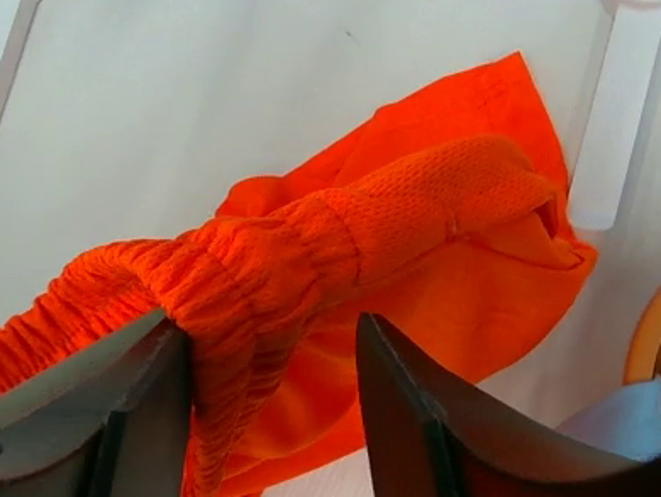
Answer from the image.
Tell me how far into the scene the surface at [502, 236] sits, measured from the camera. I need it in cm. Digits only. 20.4
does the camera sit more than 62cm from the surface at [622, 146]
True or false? False.
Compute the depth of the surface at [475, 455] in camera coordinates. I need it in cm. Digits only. 7.3
